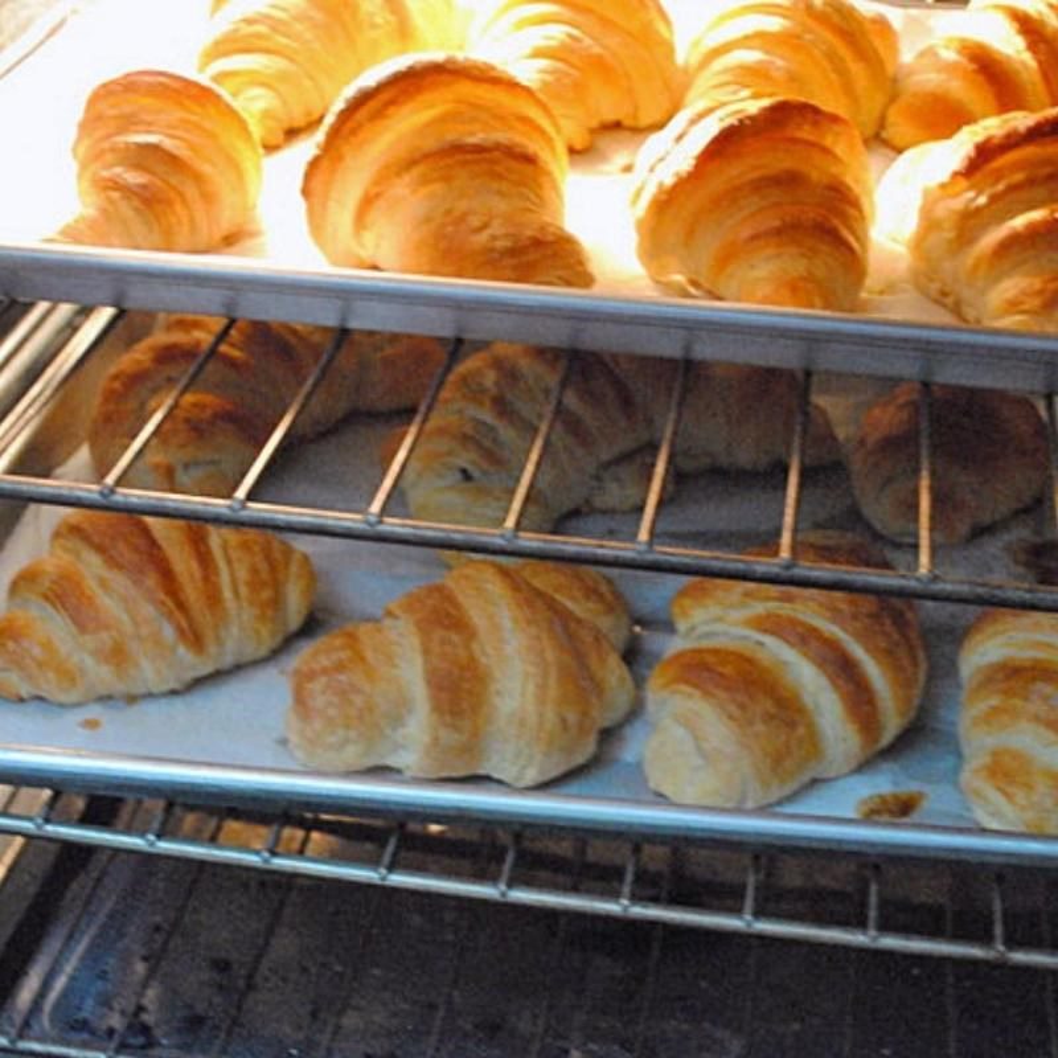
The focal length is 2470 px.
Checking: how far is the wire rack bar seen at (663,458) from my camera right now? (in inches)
Roughly 26.1 in from the viewpoint.

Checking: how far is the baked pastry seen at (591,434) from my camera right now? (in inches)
Roughly 30.5 in from the viewpoint.

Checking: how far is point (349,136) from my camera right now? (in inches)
Roughly 28.3 in from the viewpoint.

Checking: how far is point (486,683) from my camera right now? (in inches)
Roughly 28.0 in from the viewpoint.

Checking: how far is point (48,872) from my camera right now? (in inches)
Roughly 33.1 in from the viewpoint.

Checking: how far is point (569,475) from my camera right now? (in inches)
Roughly 30.4 in from the viewpoint.

